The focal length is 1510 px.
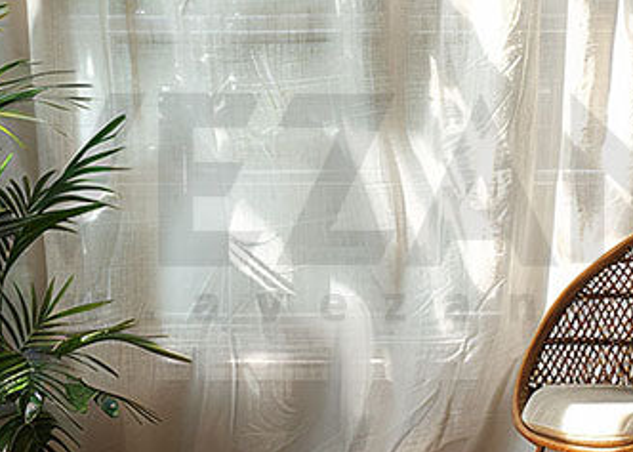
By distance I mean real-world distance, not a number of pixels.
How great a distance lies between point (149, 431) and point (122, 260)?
50 centimetres

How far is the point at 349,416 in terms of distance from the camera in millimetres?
4324

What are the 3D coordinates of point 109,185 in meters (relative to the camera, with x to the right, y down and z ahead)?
(-0.58, -0.11, 4.32)

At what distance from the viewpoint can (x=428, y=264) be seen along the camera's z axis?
170 inches

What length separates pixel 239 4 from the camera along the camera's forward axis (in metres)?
4.32

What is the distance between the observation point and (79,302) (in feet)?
14.2

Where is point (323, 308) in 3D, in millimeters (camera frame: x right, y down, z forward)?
(20, 234, 4319)

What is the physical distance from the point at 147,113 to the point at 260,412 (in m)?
0.91

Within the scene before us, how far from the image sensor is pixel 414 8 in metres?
4.32

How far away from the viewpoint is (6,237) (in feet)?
13.2

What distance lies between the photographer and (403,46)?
4.32 m

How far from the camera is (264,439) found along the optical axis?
432 centimetres

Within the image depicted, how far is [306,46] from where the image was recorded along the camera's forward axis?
4.32m

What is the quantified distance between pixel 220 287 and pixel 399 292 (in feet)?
1.67

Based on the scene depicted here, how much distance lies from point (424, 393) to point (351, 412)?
0.21 meters

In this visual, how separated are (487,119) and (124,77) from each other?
1039 mm

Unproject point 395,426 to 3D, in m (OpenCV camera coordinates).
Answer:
(0.23, 0.57, 4.31)

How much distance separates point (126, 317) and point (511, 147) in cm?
120
